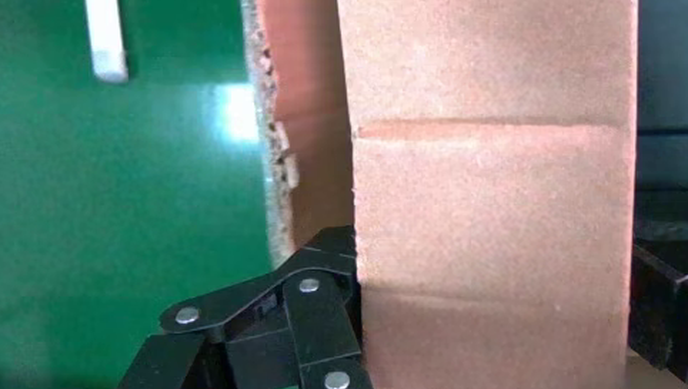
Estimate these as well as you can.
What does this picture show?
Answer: A black gripper is around a piece of brown cardboard above a shiny green surface.
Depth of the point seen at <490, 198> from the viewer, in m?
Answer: around 0.119 m
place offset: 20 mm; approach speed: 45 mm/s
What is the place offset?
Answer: 20 mm
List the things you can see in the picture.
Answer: cardboard, black gripper, green surface, white strip
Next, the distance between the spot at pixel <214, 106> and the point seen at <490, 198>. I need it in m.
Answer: around 1.196 m
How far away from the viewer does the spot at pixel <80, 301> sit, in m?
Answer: around 1.563 m
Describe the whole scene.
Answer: A folded or creased piece of brown cardboard fills much of the view, with black gripper parts on both sides of it. Behind it is a glossy green surface with a bright reflection and a white strip near the top left. Another piece of cardboard with a rough edge is next to the front one, and the area on the far right is dark.
